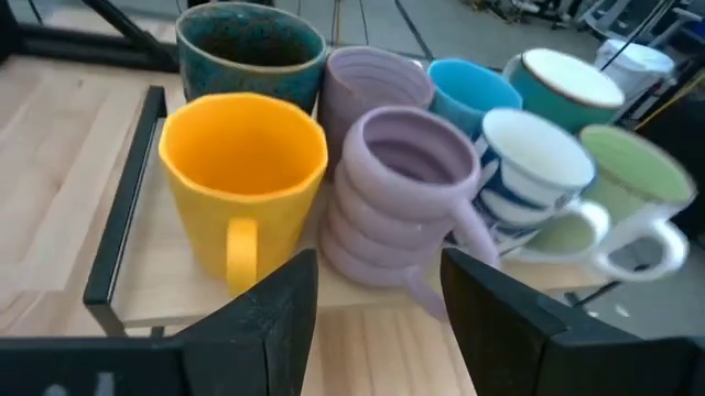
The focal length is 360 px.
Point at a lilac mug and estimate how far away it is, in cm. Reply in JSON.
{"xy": [400, 215], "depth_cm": 20.3}
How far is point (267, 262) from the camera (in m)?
0.22
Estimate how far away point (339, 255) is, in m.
0.25
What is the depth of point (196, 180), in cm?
21.7
